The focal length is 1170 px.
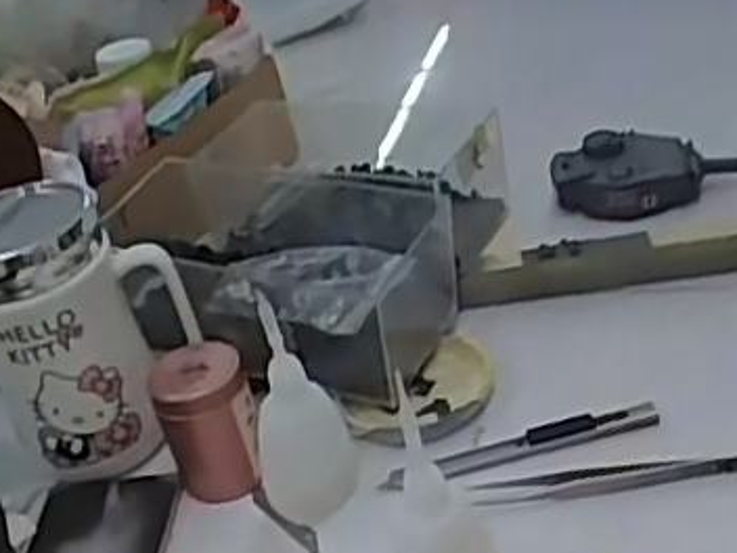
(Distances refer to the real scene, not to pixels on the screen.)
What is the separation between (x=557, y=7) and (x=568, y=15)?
13 millimetres

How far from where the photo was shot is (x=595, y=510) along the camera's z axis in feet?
1.676

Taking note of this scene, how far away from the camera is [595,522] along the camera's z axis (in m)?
0.504

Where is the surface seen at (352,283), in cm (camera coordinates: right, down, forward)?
(-0.8, 0.4, 61.2)

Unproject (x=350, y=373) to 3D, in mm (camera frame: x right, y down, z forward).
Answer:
(-9, 50, 603)

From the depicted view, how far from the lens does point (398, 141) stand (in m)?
0.966

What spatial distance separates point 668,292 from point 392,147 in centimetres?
38.3

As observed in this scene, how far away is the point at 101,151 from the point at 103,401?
0.692ft

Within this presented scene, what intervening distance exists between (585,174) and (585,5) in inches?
17.34

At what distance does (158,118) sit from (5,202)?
19.0cm

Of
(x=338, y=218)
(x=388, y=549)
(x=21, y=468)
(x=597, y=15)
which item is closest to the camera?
(x=388, y=549)

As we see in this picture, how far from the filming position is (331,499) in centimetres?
54.1

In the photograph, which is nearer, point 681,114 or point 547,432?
point 547,432

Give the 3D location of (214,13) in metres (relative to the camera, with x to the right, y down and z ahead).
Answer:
(-0.109, -0.186, 0.829)

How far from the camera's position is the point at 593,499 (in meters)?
0.516

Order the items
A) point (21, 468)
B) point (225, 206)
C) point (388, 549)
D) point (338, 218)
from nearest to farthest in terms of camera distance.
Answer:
1. point (388, 549)
2. point (21, 468)
3. point (338, 218)
4. point (225, 206)

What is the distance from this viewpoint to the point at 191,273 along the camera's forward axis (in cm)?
62.8

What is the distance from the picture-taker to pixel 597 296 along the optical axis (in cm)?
64.4

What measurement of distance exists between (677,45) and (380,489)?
2.641ft

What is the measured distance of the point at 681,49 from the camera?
121.8 cm

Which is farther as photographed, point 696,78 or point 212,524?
point 696,78

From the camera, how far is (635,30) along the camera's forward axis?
113.7cm
